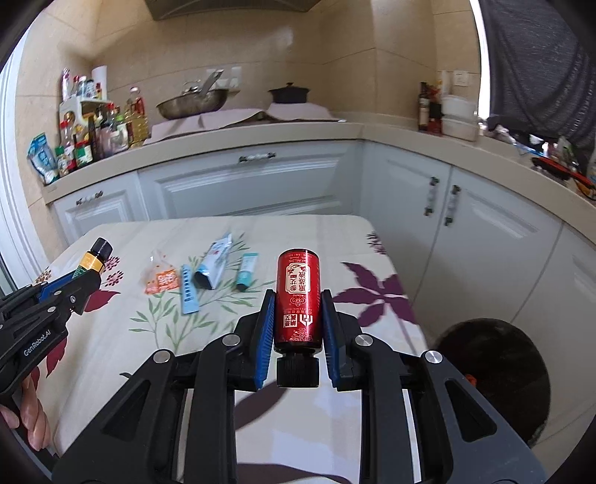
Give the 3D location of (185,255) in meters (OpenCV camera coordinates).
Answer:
(-0.194, 0.026, 0.359)

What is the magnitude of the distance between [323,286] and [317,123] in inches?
23.77

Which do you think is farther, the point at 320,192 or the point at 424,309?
the point at 320,192

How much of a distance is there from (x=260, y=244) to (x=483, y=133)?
1089 mm

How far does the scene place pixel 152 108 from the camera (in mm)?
866

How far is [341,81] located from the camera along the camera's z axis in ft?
3.15

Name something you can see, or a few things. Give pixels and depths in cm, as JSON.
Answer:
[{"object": "floral table", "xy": [317, 427], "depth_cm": 14.1}]

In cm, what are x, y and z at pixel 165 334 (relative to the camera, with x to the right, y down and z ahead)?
(-15.6, 11.0, 22.0)

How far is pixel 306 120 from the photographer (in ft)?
2.36

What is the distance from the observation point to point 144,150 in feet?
1.73

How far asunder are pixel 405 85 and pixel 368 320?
1.05 metres

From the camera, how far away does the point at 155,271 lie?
0.926ft

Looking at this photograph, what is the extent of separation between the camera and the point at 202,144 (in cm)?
59.8

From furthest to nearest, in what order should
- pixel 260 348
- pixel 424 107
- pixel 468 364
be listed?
pixel 424 107
pixel 468 364
pixel 260 348

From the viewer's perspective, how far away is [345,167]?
836 millimetres

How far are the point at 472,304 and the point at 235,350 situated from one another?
0.67 metres

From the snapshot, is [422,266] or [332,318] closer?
[332,318]

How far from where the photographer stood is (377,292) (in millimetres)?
277
